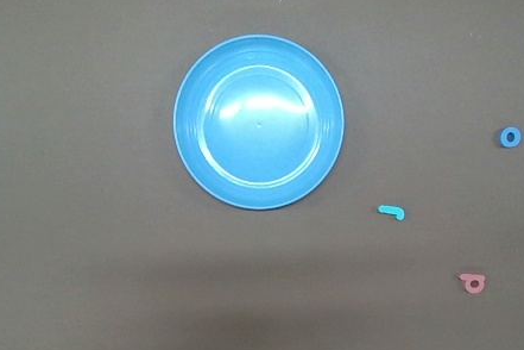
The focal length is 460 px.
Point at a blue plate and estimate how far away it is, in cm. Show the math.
Location: (257, 107)
Opposite edges: (182, 83), (335, 160)
Span in the image = √((335 − 182)² + (160 − 83)²) = 171 px
Real span ≈ 19.7 cm
Distance = focal length × real span / span in the image = 460 × 19.7 / 171 = 53.0 cm
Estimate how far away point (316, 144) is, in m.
0.55
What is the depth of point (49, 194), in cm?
56.2
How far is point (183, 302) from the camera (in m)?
0.58
